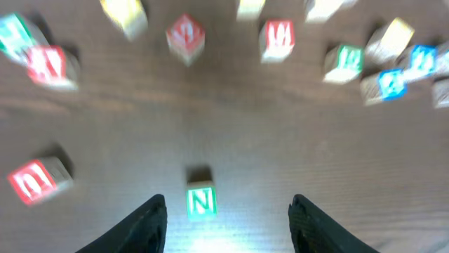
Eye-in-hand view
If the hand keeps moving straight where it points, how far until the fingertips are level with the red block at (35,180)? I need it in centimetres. approx. 9.3 centimetres
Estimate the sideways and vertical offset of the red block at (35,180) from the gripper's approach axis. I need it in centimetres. left: 17.6 centimetres and down: 6.4 centimetres
